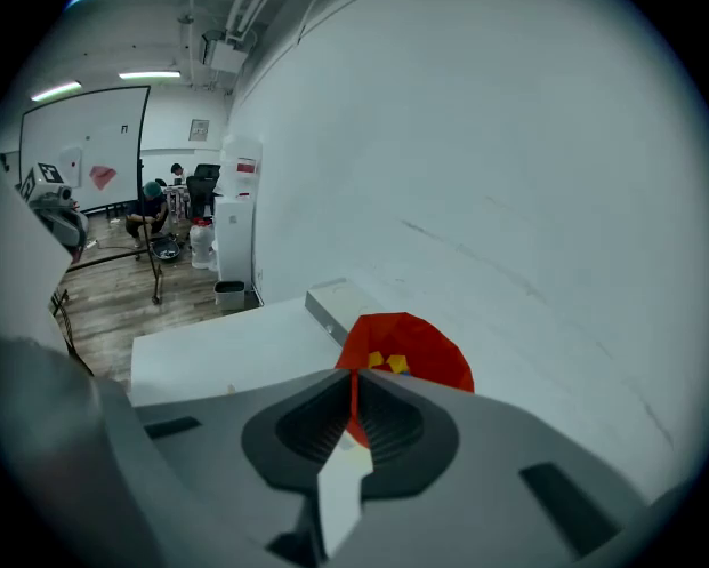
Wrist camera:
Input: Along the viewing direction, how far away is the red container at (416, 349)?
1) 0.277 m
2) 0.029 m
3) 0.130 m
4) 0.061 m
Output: 1
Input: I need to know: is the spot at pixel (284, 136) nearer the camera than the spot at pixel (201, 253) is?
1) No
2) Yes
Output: 2
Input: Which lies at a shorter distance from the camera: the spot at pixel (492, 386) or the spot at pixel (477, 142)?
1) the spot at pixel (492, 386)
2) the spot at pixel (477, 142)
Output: 2
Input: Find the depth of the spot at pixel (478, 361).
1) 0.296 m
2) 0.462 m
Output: 1
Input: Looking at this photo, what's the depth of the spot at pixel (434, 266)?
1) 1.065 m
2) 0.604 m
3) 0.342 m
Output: 3
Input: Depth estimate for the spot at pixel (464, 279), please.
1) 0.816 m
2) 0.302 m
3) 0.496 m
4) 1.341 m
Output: 2
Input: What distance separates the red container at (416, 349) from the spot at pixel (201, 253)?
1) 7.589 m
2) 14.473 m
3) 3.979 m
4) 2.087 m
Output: 4
